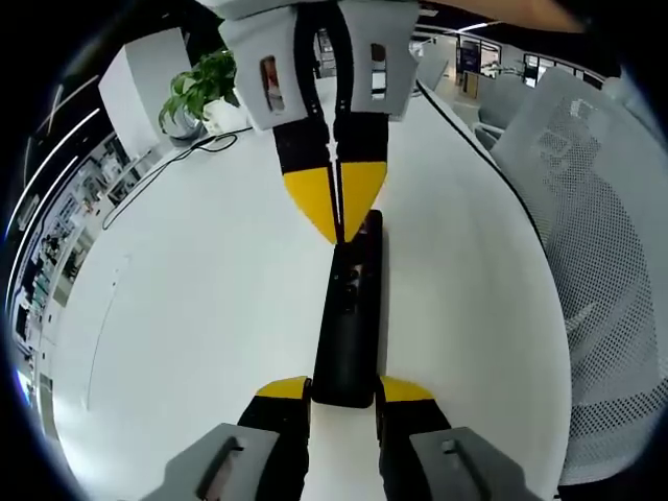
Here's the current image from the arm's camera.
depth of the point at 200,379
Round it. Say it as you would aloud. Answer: fourteen centimetres
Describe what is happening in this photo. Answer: Two grippers with yellow tips are at opposite ends of a long black object on a white tabletop, one at the near end and one reaching in from above. A leafy plant and a cable are towards the back of the table, and a grey mesh chair is on the right. The background looks like a large indoor workspace with bright strip lights.
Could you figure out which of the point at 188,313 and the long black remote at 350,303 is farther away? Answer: the point at 188,313
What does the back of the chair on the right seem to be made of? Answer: Grey mesh fabric
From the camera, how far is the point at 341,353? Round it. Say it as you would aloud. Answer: thirteen centimetres
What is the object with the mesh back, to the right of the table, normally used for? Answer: It is normally used for sitting on.
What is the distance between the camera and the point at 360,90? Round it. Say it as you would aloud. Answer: seven centimetres
